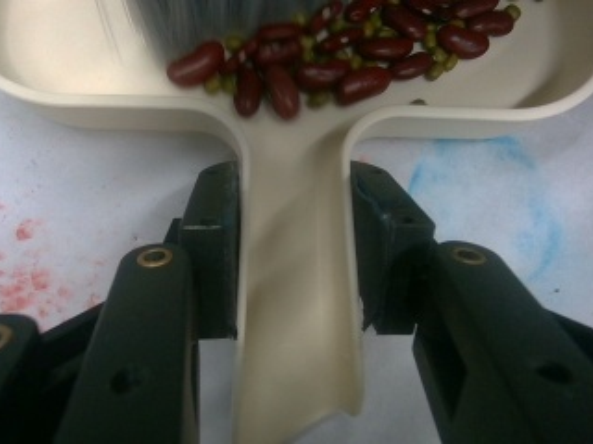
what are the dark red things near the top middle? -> They look like kidney beans.
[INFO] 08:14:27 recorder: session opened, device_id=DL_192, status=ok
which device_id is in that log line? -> DL_192
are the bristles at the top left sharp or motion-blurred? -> They look motion-blurred.
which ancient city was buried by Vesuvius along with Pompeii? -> Herculaneum
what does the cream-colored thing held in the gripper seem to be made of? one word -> Plastic
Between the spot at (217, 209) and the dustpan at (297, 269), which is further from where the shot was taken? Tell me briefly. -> I think the dustpan at (297, 269).
